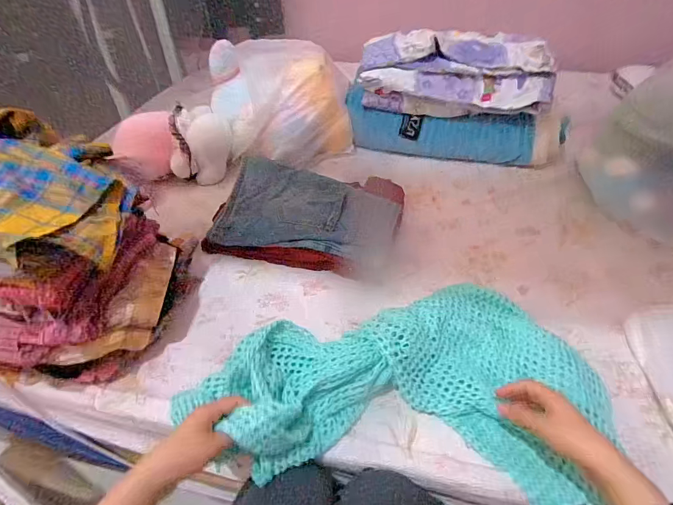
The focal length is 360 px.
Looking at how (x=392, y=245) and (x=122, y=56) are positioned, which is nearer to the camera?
(x=392, y=245)

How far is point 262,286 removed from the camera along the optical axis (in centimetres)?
65.1

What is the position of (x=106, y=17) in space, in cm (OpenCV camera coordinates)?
(-79.2, -81.1, 124.3)

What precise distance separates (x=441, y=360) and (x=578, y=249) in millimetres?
395

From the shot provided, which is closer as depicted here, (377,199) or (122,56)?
(377,199)

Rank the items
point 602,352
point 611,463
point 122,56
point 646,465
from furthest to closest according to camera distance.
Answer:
1. point 122,56
2. point 602,352
3. point 646,465
4. point 611,463

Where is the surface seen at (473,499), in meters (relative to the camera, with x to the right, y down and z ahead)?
(0.163, 0.294, 0.428)

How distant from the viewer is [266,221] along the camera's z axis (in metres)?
0.68

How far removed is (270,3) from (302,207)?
3.646ft

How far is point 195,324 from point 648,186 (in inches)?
33.71

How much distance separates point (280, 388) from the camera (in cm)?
46.4

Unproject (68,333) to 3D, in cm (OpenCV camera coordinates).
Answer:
(-33.0, 10.0, 44.3)

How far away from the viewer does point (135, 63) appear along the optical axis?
1.38 meters

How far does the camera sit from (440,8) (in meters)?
1.27

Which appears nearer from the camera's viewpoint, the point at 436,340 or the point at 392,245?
the point at 436,340

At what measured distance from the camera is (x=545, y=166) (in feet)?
2.85

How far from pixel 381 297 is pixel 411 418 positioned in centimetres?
20.2

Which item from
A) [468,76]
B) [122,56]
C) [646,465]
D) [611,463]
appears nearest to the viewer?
[611,463]

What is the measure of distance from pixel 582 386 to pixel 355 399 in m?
0.29

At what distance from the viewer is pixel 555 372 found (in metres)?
0.47

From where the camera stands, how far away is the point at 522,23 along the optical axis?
3.838ft

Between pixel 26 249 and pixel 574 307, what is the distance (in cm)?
76.3

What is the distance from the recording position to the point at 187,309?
0.62 m
